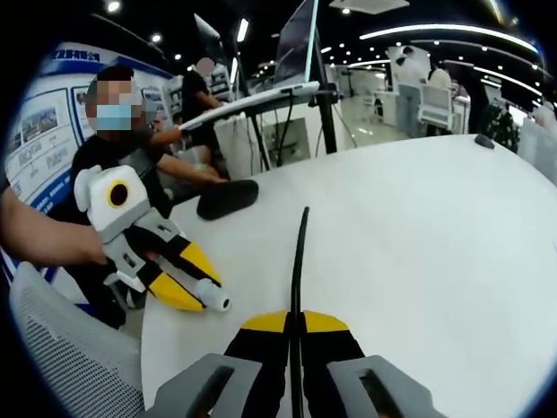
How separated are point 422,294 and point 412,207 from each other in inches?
4.78

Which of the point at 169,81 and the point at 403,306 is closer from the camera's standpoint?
the point at 403,306

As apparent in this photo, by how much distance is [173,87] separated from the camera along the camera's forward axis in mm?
3093

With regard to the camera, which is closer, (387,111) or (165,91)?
(165,91)

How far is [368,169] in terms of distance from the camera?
294 mm

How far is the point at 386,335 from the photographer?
96 millimetres

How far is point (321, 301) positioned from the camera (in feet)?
0.44

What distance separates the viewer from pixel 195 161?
4.375 ft

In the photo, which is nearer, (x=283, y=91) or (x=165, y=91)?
(x=283, y=91)

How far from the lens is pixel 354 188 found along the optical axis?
25.4 cm

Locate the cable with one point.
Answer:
(300, 257)

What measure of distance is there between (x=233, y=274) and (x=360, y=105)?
542.5 cm

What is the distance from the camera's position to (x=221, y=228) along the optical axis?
0.25 meters

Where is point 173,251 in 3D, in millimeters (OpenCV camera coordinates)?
(-101, 39, 159)

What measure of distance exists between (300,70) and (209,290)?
38.2 cm

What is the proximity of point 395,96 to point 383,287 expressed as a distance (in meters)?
4.11

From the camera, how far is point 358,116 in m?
4.14

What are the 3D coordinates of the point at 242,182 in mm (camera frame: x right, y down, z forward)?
(-55, -41, 286)
